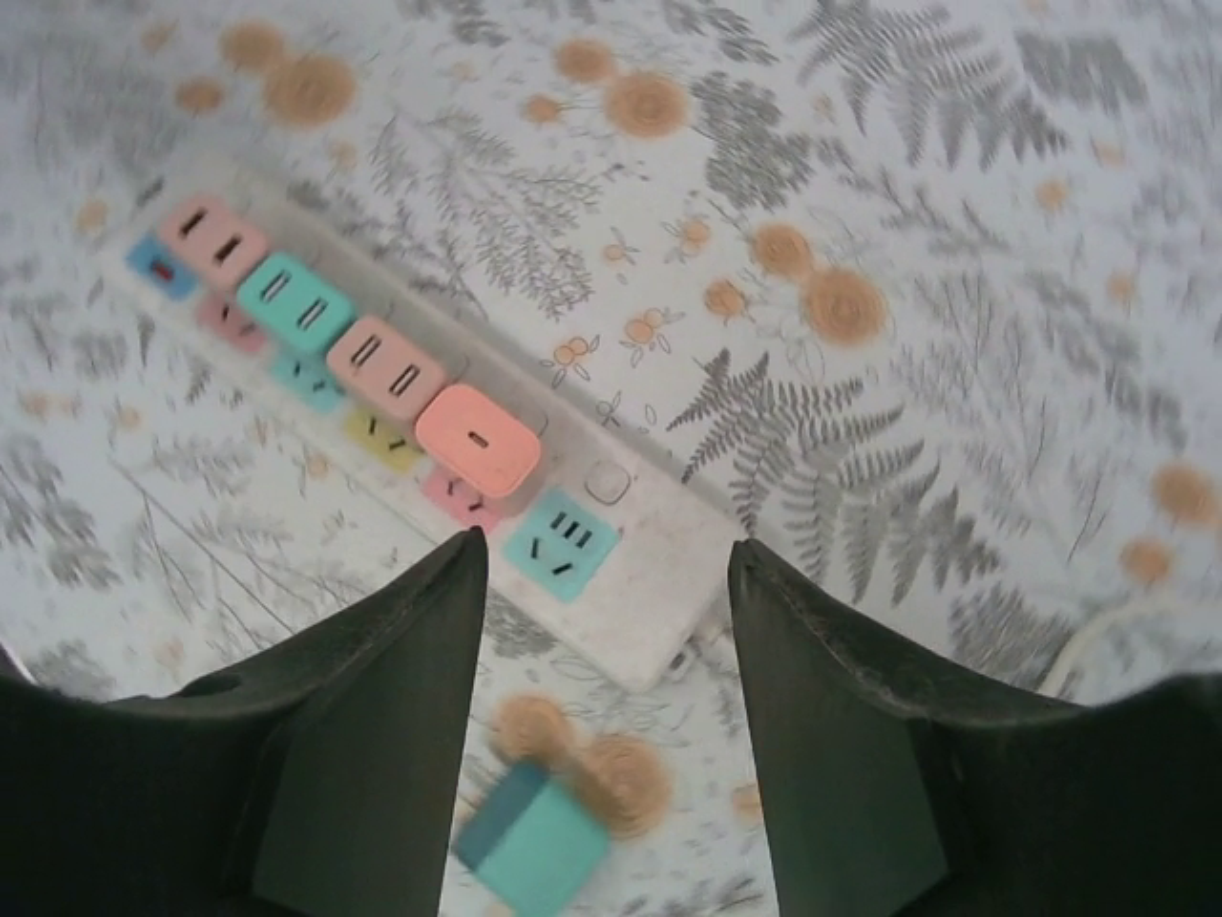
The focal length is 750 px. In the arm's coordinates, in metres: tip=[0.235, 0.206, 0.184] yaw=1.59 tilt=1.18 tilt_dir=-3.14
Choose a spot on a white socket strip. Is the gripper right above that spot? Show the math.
White socket strip: at (659, 581)
Going straight down, the gripper lands at: (593, 620)
Offset right in the picture ≈ 0.025 m
Offset up in the picture ≈ 0.015 m
Picture right, in the arm's axes = (cos(yaw), sin(yaw)) = (cos(1.59), sin(1.59)) = (-0.019, 1.000)
Picture up, in the arm's axes = (-sin(yaw), cos(yaw)) = (-1.000, -0.019)
Move = offset right × picture right + offset up × picture up = 0.025 × (-0.019, 1.000) + 0.015 × (-1.000, -0.019) = (-0.015, 0.025) m
Goal = tip + move = (0.235, 0.206) + (-0.015, 0.025) = (0.220, 0.231) m
Distance to move = √((-0.015)² + 0.025²) = 0.029 m
Lined up (within 0.02 m)? 0.029 ≥ 0.02, so no
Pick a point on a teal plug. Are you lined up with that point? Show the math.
Teal plug: at (531, 845)
Going straight down, the gripper lands at: (593, 620)
Offset right in the picture ≈ -0.022 m
Offset up in the picture ≈ -0.079 m
Picture right, in the arm's axes = (cos(yaw), sin(yaw)) = (cos(1.59), sin(1.59)) = (-0.019, 1.000)
Picture up, in the arm's axes = (-sin(yaw), cos(yaw)) = (-1.000, -0.019)
Move = offset right × picture right + offset up × picture up = -0.022 × (-0.019, 1.000) + (-0.079) × (-1.000, -0.019) = (0.079, -0.020) m
Goal = tip + move = (0.235, 0.206) + (0.079, -0.020) = (0.314, 0.186) m
Distance to move = √(0.079² + (-0.020)²) = 0.081 m
Lined up (within 0.02 m)? 0.081 ≥ 0.02, so no
